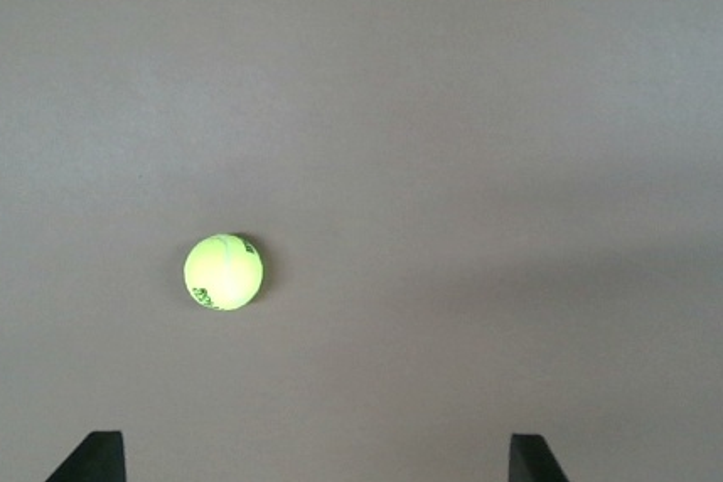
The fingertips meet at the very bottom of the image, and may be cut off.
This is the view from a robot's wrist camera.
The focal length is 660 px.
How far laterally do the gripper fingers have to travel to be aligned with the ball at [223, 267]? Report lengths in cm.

left by 10.8 cm

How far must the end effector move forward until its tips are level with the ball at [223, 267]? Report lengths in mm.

411 mm

